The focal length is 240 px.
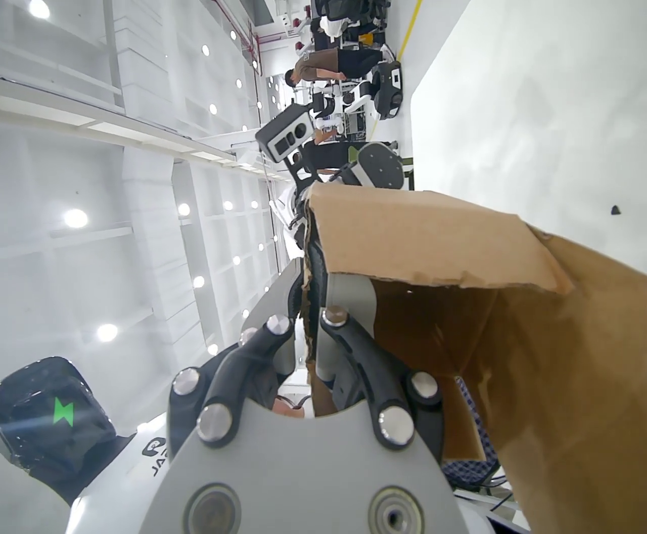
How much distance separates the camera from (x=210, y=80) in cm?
484.9

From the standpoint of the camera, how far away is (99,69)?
127.07 inches

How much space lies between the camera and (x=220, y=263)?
5.208 meters

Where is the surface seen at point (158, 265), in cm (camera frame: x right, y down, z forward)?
(-279.4, 18.7, 399.9)

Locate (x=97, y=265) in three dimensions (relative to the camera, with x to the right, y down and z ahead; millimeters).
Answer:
(-3348, 166, 3378)

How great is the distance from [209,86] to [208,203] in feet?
7.945

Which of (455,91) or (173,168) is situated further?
(173,168)

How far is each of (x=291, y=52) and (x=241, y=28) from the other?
1.278 m

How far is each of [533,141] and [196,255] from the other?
5.332 m

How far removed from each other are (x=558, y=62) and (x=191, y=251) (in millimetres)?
5408

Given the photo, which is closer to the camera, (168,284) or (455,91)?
(455,91)

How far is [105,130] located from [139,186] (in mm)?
910

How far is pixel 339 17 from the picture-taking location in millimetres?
2372

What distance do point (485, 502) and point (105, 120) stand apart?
4.936 metres

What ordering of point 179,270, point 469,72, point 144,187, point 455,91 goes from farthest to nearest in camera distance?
point 179,270 → point 144,187 → point 455,91 → point 469,72

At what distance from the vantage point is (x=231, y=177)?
5741 millimetres

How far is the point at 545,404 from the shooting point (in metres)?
0.080

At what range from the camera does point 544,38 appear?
0.192 metres

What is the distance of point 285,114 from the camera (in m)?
0.274

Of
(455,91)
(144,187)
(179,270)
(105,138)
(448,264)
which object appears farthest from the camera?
(179,270)

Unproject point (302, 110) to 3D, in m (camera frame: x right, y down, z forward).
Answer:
(-0.022, -0.164, 0.268)

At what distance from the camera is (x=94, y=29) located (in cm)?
311.5

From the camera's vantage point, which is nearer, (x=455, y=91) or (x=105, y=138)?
(x=455, y=91)
